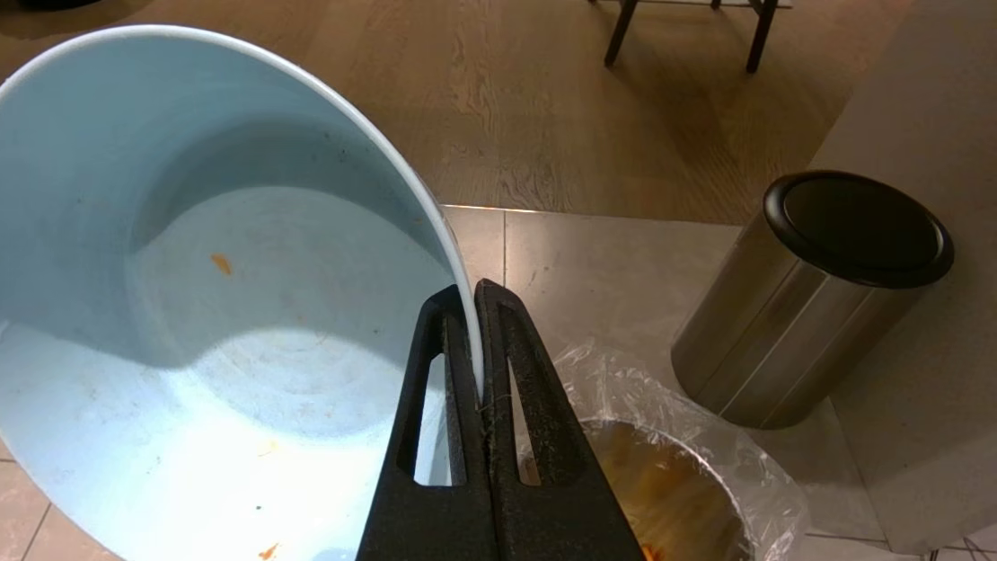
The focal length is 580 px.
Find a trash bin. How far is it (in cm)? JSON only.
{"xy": [842, 250], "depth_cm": 65.2}
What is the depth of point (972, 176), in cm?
67.0
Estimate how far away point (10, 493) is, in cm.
77.8
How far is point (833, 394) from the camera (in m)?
0.880
